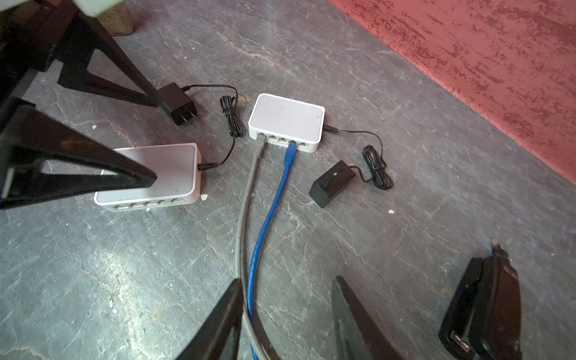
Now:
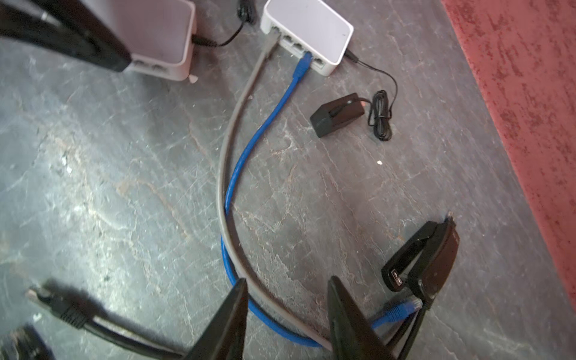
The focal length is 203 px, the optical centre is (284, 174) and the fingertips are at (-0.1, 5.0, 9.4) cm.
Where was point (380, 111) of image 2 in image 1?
[373, 163]
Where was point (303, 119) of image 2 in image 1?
[303, 196]
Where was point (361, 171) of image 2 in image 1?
[374, 227]
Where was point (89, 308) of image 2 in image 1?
out of view
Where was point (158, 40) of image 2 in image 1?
[173, 179]
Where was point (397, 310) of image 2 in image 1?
out of view
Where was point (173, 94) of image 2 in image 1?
[190, 215]
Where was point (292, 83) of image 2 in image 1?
[285, 170]
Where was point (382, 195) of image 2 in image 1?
[407, 245]
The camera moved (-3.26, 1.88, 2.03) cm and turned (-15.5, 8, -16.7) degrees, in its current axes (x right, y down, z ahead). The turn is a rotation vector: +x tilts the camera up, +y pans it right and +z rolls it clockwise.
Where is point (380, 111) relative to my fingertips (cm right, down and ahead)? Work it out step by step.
Match in image 1: (373, 163)
Lens distortion: small
Corrected for the turn = (373, 163) rotated by (15.5, -8, 16.7) degrees = (351, 131)
Disparity in x = 351 - 380 = -29 px
Pixels from centre = 351 - 284 = 67 px
Depth = (focal length * move right - pixels from centre * move ahead) / disparity = (203 * (-3.26) - 67 * 2.03) / (-29) = (-661.78 - 136.01) / (-29) = -797.79 / (-29) = 27.5 cm
Right of the camera: about 13.1 cm
Down from the camera: about -8.1 cm
Offset = (right, down, depth) - fingertips = (13.1, -8.1, 27.5) - (-0.1, 5.0, 9.4) = (13.2, -13.1, 18.1) cm
Would closing now pinch that exact spot? no
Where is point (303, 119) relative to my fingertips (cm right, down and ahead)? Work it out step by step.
Match in image 1: (303, 196)
Lens distortion: small
Corrected for the turn = (303, 196) rotated by (15.5, -8, 16.7) degrees = (276, 142)
Disparity in x = 276 - 303 = -27 px
Pixels from centre = 276 - 284 = -8 px
Depth = (focal length * move right - pixels from centre * move ahead) / disparity = (203 * (-3.26) - (-8) * 2.03) / (-27) = (-661.78 - (-16.24)) / (-27) = -645.54 / (-27) = 23.9 cm
Right of the camera: about 2.3 cm
Down from the camera: about -6.1 cm
Offset = (right, down, depth) - fingertips = (2.3, -6.1, 23.9) - (-0.1, 5.0, 9.4) = (2.4, -11.1, 14.5) cm
Would closing now pinch that exact spot? no
